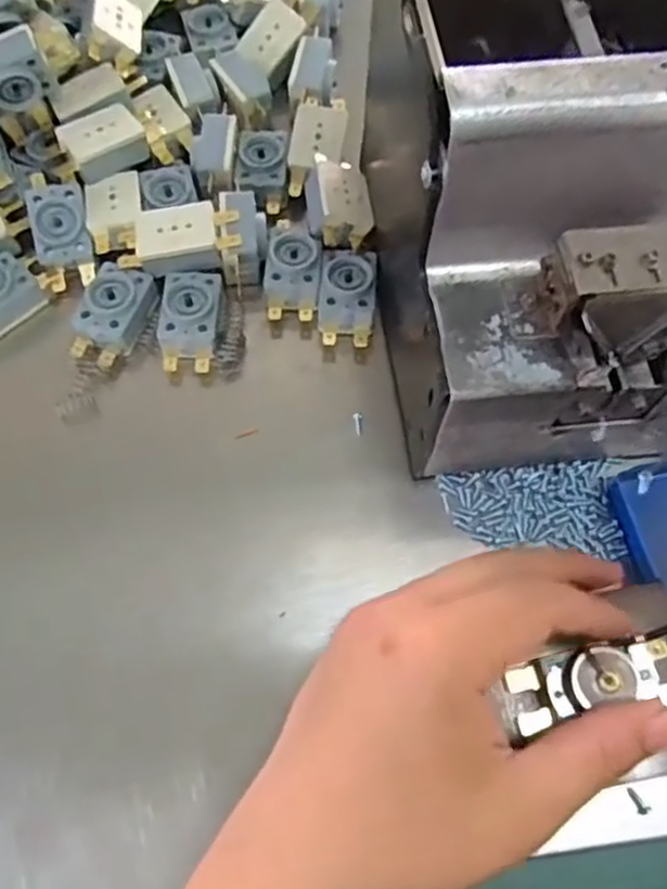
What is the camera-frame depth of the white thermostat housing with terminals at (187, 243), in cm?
34.9
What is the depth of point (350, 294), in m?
0.342
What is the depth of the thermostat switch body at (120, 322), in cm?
34.6
